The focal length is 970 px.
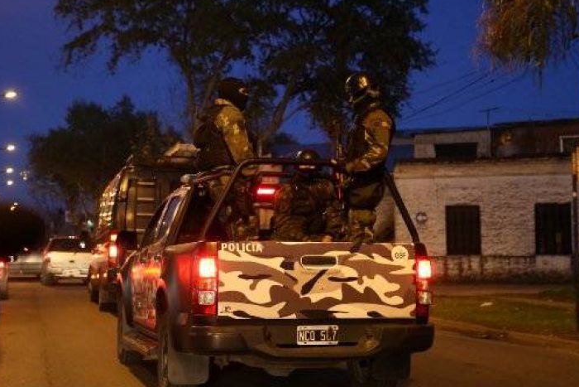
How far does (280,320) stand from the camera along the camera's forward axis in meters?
7.94

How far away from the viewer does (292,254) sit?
7964 mm

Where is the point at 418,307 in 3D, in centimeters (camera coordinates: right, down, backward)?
(110, 97, -826)

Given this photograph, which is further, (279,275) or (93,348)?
(93,348)

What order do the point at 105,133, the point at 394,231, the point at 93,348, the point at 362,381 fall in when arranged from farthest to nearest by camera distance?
the point at 105,133, the point at 394,231, the point at 93,348, the point at 362,381

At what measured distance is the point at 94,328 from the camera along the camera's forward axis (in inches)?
607

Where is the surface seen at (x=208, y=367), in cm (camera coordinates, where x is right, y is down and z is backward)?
(-71, 152, -848)

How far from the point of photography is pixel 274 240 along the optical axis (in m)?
8.26

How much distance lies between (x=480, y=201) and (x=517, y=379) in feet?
66.4

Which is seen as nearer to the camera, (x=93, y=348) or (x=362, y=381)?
(x=362, y=381)

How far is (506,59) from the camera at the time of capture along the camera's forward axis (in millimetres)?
13517

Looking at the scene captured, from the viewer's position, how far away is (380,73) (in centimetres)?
2955

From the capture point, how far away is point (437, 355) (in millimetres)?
12760

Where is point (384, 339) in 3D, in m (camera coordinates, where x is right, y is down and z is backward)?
(0.79, 1.21, -8.07)

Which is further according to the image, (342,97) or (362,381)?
(342,97)

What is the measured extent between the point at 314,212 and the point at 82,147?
51145 mm

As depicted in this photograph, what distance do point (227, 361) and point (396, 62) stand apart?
21750 millimetres

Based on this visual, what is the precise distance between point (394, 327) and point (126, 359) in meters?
4.25

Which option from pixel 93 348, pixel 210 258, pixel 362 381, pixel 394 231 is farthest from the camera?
pixel 394 231

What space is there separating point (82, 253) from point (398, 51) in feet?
36.4

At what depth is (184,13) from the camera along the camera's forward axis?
29571 millimetres

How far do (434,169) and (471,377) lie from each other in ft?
67.4

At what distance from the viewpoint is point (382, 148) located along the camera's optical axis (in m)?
9.23
